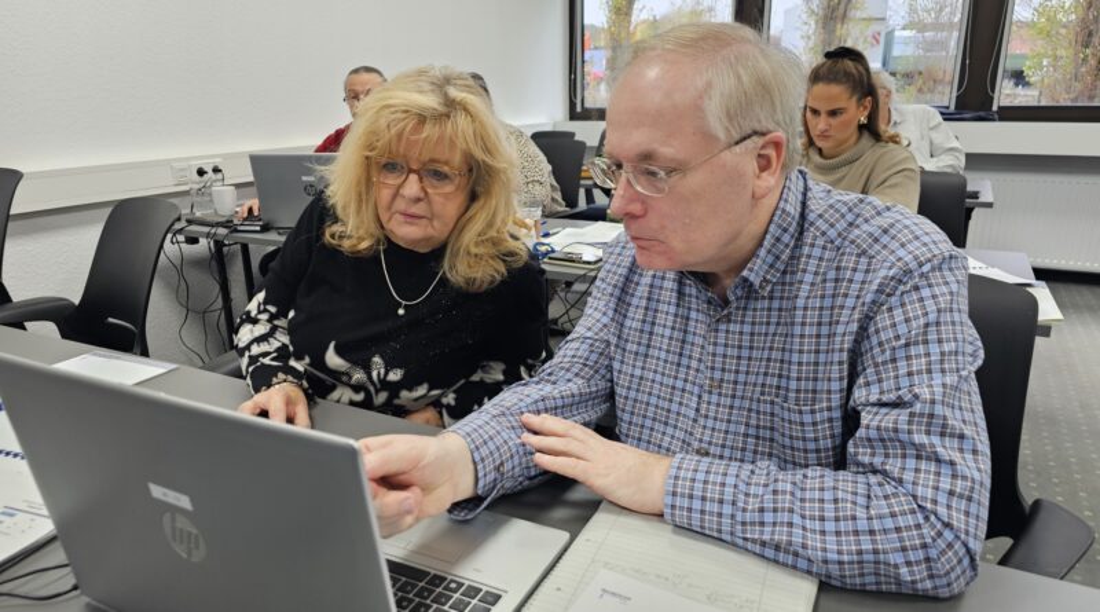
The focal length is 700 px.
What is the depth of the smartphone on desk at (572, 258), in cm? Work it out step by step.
Edge pixels: (549, 255), (601, 260)
Actual size ≈ 16.6 cm
Size in the image = √((601 − 549)² + (260 − 255)²) = 52 px
Distance from the camera = focal length × actual size ÷ size in the image = 700 × 16.6 ÷ 52 = 223.5 cm
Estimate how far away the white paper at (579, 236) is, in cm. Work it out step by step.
Edge pixels: (548, 238), (621, 231)
Actual size ≈ 26.8 cm
Size in the image = √((621 − 548)² + (238 − 231)²) = 73 px
Distance from the camera = focal length × actual size ÷ size in the image = 700 × 26.8 ÷ 73 = 257.0 cm
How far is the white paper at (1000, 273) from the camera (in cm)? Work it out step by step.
Edge pixels: (966, 261), (1033, 285)
Actual size ≈ 20.1 cm
Size in the image = √((1033 − 966)² + (285 − 261)²) = 71 px
Distance from the camera = focal length × actual size ÷ size in the image = 700 × 20.1 ÷ 71 = 198.2 cm
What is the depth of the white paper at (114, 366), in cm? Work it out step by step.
Edge pixels: (53, 364), (176, 366)
Actual size ≈ 22.4 cm
Size in the image = √((176 − 53)² + (366 − 364)²) = 123 px
Distance from the camera = focal length × actual size ÷ size in the image = 700 × 22.4 ÷ 123 = 127.5 cm
